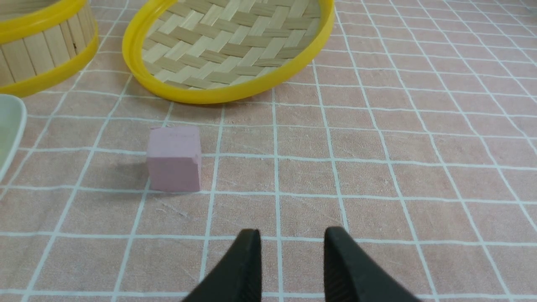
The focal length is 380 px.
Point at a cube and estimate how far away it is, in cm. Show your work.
Location: (173, 158)
Edge pixels: (173, 127), (173, 191)
Apparent size = 191 - 127 = 64 px
Actual size ~ 4.7 cm
Distance from the camera = focal length * actual size / apparent size = 380 * 4.7 / 64 = 27.9 cm
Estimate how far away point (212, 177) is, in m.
0.289
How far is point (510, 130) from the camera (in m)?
0.349
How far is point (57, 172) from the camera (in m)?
0.284
